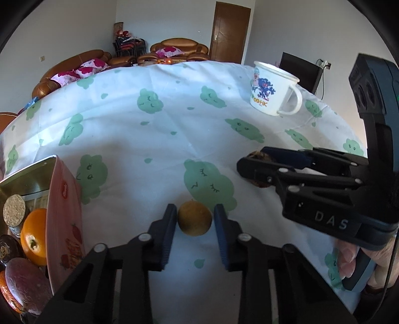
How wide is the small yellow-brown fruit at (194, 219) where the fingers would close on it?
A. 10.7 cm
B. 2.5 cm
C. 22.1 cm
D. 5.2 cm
B.
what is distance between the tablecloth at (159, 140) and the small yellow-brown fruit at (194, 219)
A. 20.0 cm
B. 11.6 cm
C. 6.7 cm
B.
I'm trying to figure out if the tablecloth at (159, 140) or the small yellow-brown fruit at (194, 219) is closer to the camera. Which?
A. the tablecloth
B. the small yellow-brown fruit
B.
